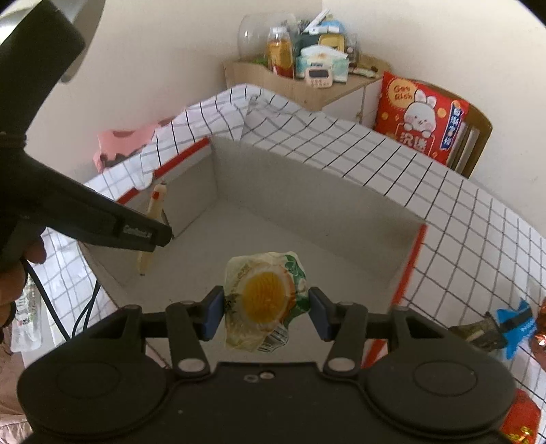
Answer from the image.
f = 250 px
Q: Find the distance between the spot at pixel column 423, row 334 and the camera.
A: 7.1 centimeters
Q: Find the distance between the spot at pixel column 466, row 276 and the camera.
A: 26.5 centimeters
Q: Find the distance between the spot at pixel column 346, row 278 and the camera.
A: 28.0 centimeters
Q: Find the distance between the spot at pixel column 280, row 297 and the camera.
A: 12.4 centimeters
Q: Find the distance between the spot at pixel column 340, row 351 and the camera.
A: 6.3 centimeters
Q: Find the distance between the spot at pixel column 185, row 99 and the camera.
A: 62.6 centimeters
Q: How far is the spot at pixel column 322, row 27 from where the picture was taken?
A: 66.7 centimeters
